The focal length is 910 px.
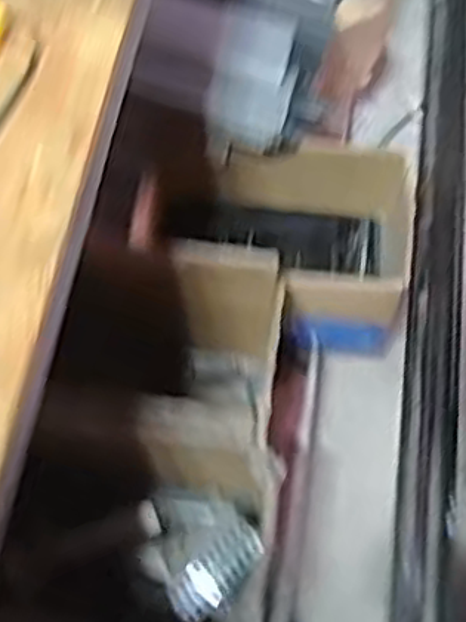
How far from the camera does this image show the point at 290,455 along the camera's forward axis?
1.32 m

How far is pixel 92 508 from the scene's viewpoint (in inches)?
44.25

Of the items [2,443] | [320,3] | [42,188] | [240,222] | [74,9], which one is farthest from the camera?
[240,222]

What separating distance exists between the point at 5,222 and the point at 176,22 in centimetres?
63.8

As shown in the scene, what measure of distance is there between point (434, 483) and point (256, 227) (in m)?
0.81

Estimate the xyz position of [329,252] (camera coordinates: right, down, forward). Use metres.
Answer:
(0.143, -0.088, 1.350)

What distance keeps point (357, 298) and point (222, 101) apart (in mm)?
297

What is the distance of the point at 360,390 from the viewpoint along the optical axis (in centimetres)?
140.0

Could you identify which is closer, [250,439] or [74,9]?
[74,9]

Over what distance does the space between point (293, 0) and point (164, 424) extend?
0.61 m

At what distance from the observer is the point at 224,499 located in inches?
44.03

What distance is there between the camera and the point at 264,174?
4.070ft

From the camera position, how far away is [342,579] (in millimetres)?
1369

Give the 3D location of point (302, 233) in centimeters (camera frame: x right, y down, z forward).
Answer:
(10.4, -11.6, 134.5)

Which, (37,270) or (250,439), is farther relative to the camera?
(250,439)

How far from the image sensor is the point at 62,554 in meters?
1.09

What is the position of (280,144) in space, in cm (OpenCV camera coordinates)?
(6.2, -21.7, 116.7)

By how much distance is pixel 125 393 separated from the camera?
0.93 metres

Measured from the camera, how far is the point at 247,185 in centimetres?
129.3

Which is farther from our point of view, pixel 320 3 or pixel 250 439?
pixel 320 3

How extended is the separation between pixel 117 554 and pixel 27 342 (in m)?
0.63

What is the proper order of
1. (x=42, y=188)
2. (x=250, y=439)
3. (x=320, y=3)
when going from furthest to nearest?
(x=320, y=3) → (x=250, y=439) → (x=42, y=188)

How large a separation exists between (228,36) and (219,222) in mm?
298
